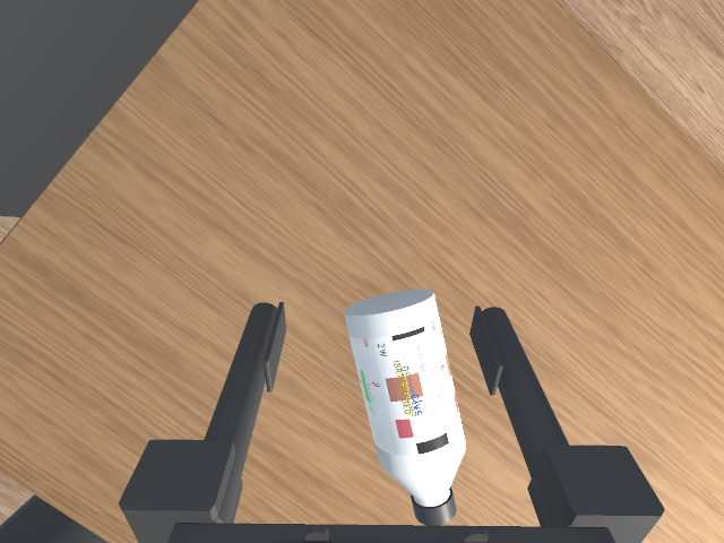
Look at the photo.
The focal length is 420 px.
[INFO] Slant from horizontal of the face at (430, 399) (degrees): 17
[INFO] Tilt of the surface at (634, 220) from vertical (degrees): 90
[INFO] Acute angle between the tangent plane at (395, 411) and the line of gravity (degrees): 63
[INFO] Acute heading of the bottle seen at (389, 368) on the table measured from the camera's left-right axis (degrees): 77
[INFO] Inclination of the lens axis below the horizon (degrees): 83
